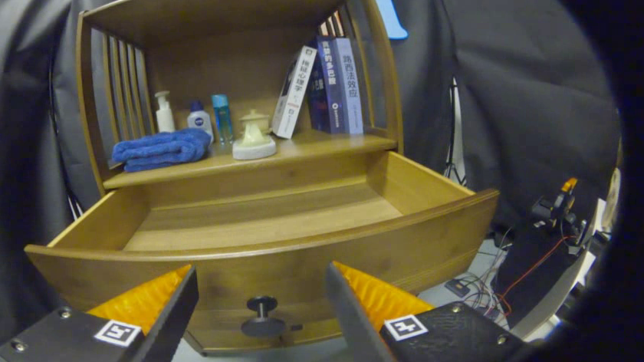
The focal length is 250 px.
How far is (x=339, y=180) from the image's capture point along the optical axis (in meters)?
0.55

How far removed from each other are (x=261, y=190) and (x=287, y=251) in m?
0.38

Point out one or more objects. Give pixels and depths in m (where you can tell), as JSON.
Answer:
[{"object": "drawer", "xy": [264, 248]}, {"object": "countertop", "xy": [333, 145], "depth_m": 0.471}]

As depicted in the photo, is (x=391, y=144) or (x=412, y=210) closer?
(x=412, y=210)

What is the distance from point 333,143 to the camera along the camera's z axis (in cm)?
48.7

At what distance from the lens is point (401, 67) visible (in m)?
0.85

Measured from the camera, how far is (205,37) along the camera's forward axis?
56.7cm

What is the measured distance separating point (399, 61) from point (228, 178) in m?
0.81

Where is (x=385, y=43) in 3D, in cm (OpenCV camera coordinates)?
(13.4, -28.2, 38.7)

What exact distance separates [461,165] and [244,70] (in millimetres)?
1128

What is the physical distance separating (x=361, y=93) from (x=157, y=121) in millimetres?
562

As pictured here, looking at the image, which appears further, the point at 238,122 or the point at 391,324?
the point at 238,122

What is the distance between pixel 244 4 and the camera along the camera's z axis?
40.9 cm

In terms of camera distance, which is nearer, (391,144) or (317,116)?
(391,144)

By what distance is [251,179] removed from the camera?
0.50m

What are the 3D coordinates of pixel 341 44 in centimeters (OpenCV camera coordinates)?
(6.4, -35.2, 49.7)

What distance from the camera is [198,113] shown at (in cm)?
57.9

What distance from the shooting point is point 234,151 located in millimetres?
400
